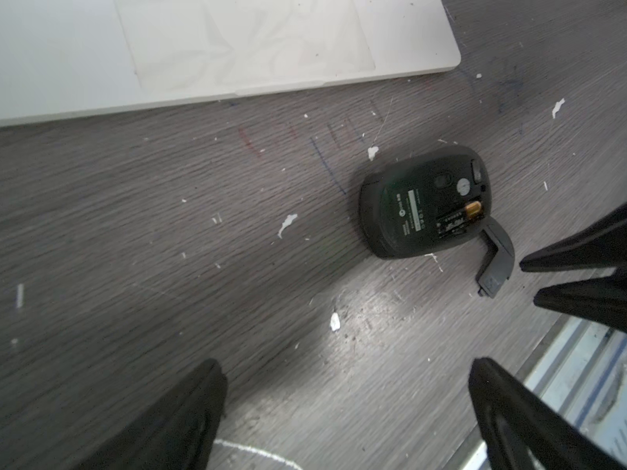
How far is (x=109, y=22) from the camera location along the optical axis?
0.441 feet

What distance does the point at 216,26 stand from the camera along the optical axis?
148 millimetres

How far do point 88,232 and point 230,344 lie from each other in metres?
0.079

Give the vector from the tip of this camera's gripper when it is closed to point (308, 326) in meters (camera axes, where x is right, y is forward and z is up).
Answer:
(-0.013, 0.054, 0.000)

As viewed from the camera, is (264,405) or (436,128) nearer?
(264,405)

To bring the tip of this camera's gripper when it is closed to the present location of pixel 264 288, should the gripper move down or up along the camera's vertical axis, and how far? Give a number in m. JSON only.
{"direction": "up", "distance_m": 0.021}

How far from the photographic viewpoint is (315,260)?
0.510ft

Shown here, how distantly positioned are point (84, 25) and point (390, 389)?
0.238 meters

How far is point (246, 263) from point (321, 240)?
4.3 centimetres

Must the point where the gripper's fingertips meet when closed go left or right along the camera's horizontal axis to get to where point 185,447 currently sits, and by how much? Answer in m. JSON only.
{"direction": "left", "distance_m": 0.049}

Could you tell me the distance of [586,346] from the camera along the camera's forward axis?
0.211m

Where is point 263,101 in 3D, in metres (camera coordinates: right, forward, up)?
(-0.028, 0.156, 0.074)

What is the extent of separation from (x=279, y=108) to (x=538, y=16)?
0.315 meters

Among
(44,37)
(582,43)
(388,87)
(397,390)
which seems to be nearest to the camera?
(44,37)

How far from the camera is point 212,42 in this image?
14.6cm

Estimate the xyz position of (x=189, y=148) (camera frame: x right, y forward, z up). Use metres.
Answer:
(-0.063, 0.143, 0.042)

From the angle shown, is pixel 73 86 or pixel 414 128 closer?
pixel 73 86

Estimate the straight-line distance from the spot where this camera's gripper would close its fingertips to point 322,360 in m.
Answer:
0.057

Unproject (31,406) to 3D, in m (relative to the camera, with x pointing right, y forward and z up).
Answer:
(-0.109, 0.118, -0.062)

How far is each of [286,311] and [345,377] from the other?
0.166ft

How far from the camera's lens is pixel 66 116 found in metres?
0.127

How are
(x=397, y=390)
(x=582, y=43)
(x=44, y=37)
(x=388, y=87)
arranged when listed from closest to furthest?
(x=44, y=37) → (x=397, y=390) → (x=388, y=87) → (x=582, y=43)

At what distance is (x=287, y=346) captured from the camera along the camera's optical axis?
14.6 centimetres

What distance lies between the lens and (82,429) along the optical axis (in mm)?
121

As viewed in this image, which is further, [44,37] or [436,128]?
[436,128]

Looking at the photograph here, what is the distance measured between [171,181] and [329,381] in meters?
0.130

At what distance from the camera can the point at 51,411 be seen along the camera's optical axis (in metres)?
0.119
